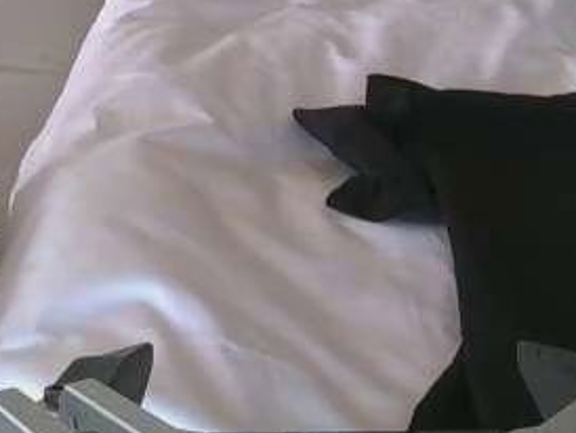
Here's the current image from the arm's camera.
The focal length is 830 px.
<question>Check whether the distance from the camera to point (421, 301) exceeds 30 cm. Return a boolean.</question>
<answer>true</answer>
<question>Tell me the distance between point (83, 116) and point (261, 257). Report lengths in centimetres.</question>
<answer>approx. 19.2 cm</answer>
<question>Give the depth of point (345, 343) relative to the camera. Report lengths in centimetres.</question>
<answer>approx. 42.0 cm</answer>
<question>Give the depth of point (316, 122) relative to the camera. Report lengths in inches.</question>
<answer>approx. 23.8 in</answer>
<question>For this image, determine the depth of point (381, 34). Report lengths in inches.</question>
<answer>approx. 32.8 in</answer>
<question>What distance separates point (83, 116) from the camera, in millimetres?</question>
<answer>approx. 576 mm</answer>
